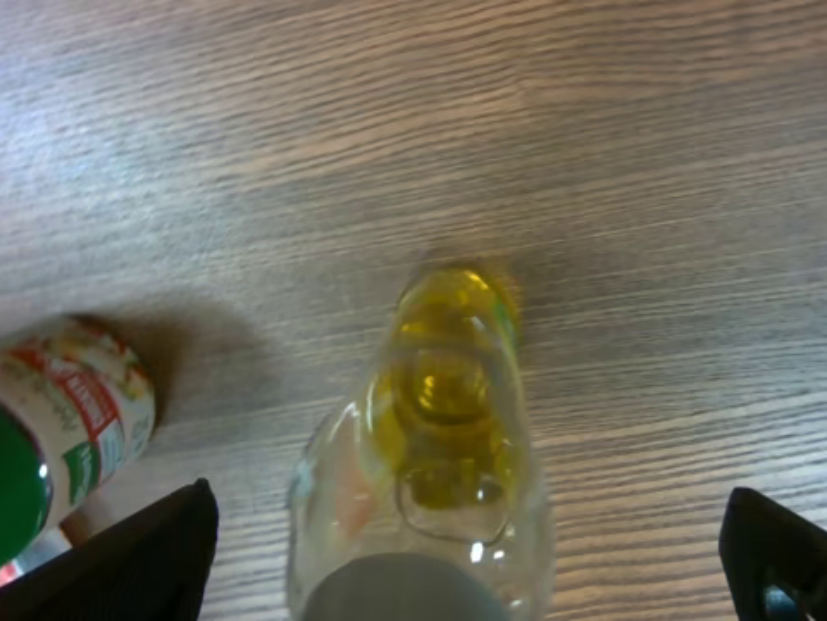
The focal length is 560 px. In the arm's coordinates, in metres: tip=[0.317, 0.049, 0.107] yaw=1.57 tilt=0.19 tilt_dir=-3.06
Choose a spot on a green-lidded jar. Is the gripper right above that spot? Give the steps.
Green-lidded jar: at (38, 407)
Where the gripper would land: (474, 328)
Offset right in the picture ~ -0.132 m
Offset up in the picture ~ -0.012 m
Picture right, in the arm's axes = (cos(yaw), sin(yaw)) = (cos(1.57), sin(1.57)) = (0.001, 1.000)
Picture up, in the arm's axes = (-sin(yaw), cos(yaw)) = (-1.000, 0.001)
Move = offset right * picture right + offset up * picture up = -0.132 * (0.001, 1.000) + (-0.012) * (-1.000, 0.001) = (0.012, -0.132) m
Goal = tip + move = (0.317, 0.049) + (0.012, -0.132) = (0.329, -0.083) m
Distance to move = sqrt(0.012**2 + (-0.132)**2) = 0.133 m
Lined up (within 0.02 m)? 0.133 >= 0.02, so no
